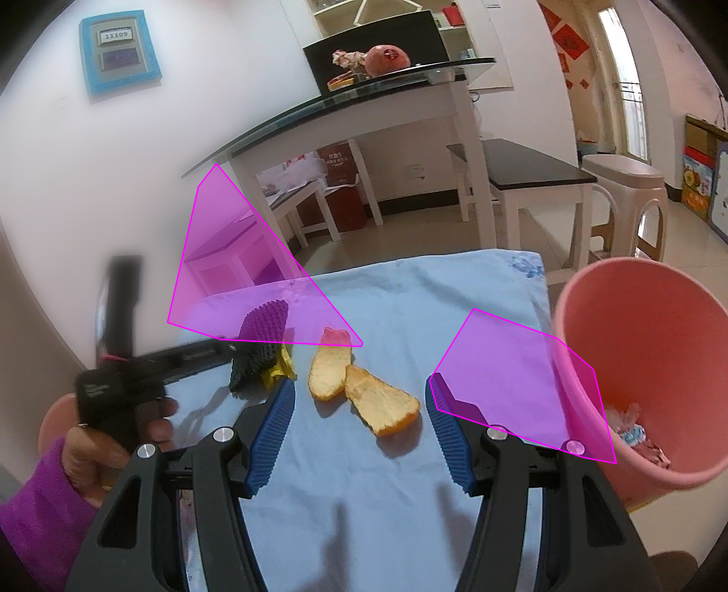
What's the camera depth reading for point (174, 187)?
Estimated at 972 millimetres.

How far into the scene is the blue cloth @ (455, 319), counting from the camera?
250 millimetres.

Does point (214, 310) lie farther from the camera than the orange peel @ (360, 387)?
yes

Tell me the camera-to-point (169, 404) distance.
Roughly 173 millimetres.

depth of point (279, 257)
The camera is 838 millimetres from point (279, 257).

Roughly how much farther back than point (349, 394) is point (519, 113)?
Point (519, 113) sits 962 millimetres further back.

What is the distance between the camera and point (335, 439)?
About 197 millimetres from the camera.

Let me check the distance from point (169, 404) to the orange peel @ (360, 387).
Close to 155 millimetres.

